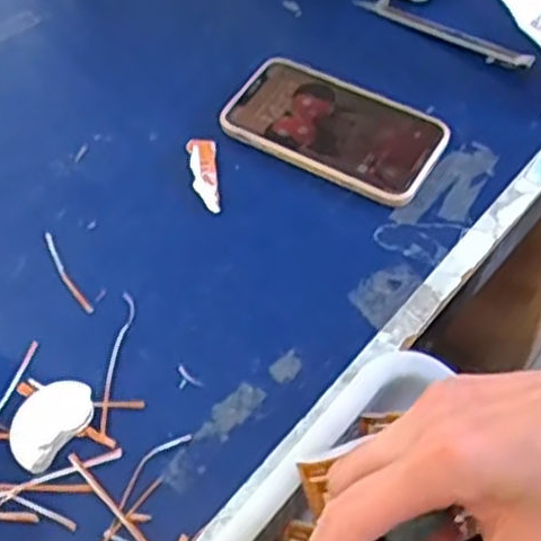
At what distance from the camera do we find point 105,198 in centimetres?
56.0

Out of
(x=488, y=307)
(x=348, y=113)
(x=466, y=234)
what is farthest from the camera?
(x=488, y=307)

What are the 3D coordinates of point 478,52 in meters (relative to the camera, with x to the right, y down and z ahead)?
(0.158, -0.165, 0.600)

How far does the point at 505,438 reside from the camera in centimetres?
29.1

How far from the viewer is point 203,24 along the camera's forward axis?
65.9 cm

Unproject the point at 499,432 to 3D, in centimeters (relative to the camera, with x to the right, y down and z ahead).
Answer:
(8.3, 5.8, 29.2)

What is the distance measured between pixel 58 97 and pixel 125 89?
51 mm

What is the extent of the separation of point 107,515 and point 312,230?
0.685 feet

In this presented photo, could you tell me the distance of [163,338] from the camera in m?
0.497

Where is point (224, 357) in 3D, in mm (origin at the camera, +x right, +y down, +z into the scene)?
(-27, 51, 487)

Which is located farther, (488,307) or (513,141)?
(488,307)

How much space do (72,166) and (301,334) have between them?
8.39 inches

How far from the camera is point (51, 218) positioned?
1.811 feet

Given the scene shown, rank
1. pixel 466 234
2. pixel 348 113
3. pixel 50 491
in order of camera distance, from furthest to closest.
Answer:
pixel 348 113 > pixel 466 234 > pixel 50 491

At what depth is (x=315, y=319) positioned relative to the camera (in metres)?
0.494

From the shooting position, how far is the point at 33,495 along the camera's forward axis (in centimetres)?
45.1

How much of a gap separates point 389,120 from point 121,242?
20.2cm

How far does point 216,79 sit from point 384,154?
0.500 ft

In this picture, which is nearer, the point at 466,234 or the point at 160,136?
the point at 466,234

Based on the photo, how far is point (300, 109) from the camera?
0.576m

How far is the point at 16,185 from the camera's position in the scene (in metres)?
0.575

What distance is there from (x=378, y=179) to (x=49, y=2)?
0.338m

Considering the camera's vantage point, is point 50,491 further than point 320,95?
No
